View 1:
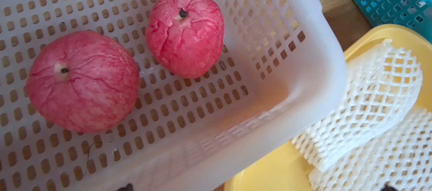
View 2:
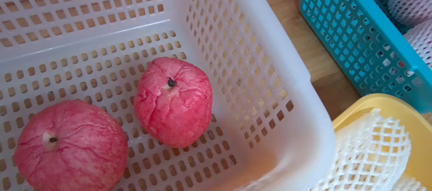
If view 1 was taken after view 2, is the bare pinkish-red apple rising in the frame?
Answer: Yes
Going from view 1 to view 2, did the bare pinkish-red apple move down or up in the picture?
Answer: Down
